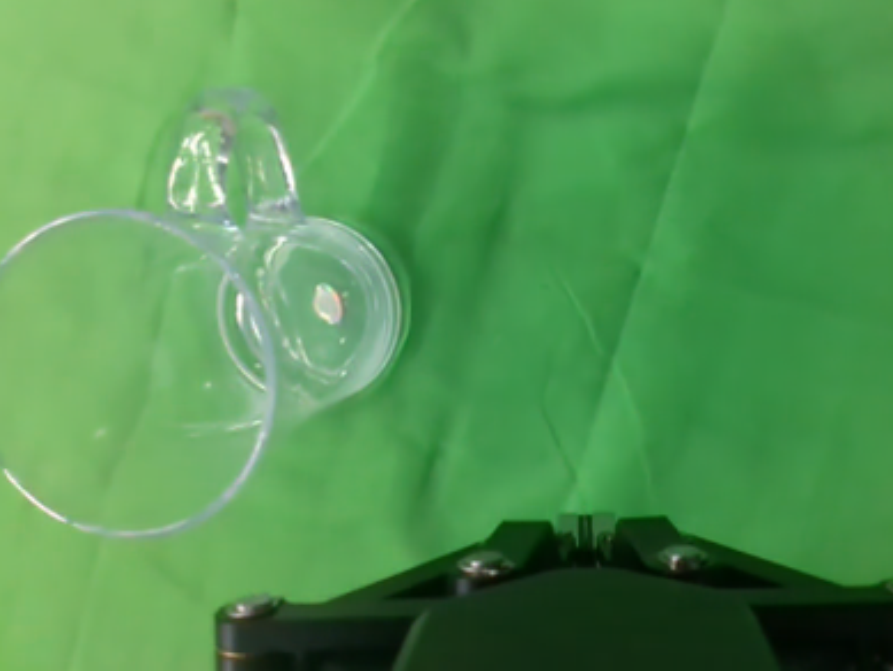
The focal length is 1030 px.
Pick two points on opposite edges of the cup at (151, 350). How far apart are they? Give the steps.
True size ≈ 13.6 cm
Endpoints: (3, 469), (315, 219)
Size in pixels = √((315 − 3)² + (469 − 219)²) = 400 px
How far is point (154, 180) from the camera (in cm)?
41.6
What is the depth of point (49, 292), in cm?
31.8
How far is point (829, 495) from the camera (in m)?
0.39
